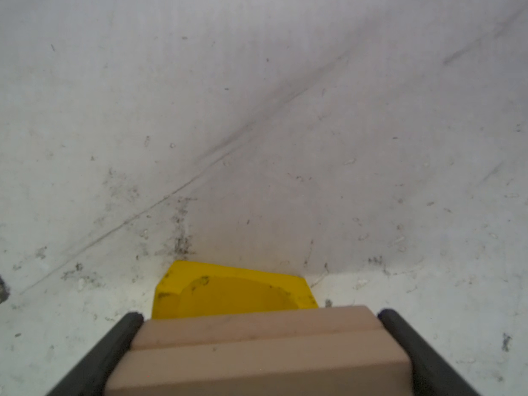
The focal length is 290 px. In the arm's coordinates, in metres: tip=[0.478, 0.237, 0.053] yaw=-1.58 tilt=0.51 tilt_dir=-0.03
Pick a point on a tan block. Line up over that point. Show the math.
Tan block: at (259, 360)
Going straight down, the gripper lands at: (254, 325)
Offset right in the picture ≈ 0.001 m
Offset up in the picture ≈ 0.004 m
Picture right, in the arm's axes = (cos(yaw), sin(yaw)) = (cos(-1.58), sin(-1.58)) = (-0.009, -1.000)
Picture up, in the arm's axes = (-sin(yaw), cos(yaw)) = (1.000, -0.009)
Move = offset right × picture right + offset up × picture up = 0.001 × (-0.009, -1.000) + 0.004 × (1.000, -0.009) = (0.004, -0.001) m
Target = tip + move = (0.478, 0.237) + (0.004, -0.001) = (0.482, 0.236) m
Length of the move = √(0.004² + (-0.001)²) = 0.004 m
Lined up before moving (within 0.02 m)? 0.004 < 0.02, so yes
